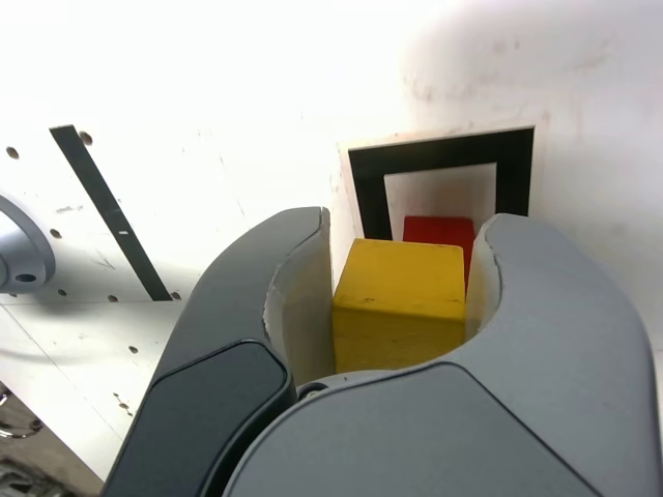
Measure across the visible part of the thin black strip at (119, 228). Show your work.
Physical span ≈ 14.8 cm
Opposite edges: (60, 126), (161, 300)
Span in the image = √((161 − 60)² + (300 − 126)²) = 201 px
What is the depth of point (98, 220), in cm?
29.7
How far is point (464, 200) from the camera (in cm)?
23.4
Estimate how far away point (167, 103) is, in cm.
23.2
